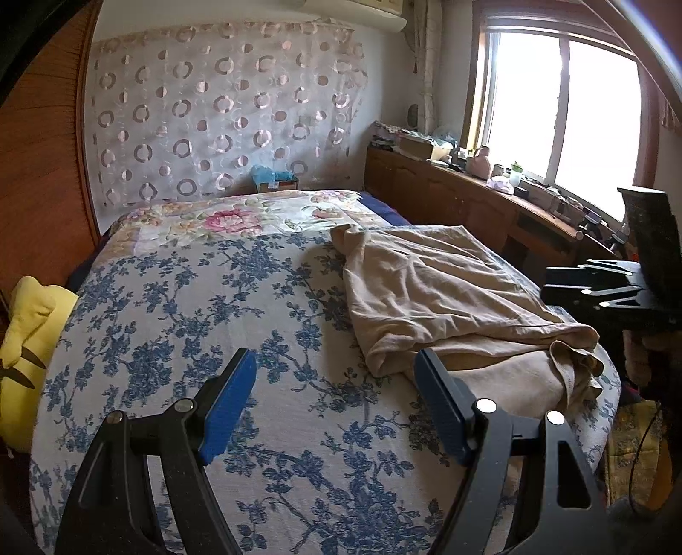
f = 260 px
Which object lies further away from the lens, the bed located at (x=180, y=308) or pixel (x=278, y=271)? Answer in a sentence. Checking the bed located at (x=180, y=308) against pixel (x=278, y=271), the farther from the camera turns out to be pixel (x=278, y=271).
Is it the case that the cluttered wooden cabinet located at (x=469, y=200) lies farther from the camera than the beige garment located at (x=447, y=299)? Yes.
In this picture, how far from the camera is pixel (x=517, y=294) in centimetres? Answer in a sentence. Looking through the camera, pixel (x=517, y=294) is about 28.4 centimetres away.
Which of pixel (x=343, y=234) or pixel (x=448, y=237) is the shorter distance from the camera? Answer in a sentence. Depth-wise, of pixel (x=343, y=234) and pixel (x=448, y=237), the nearer is pixel (x=343, y=234).
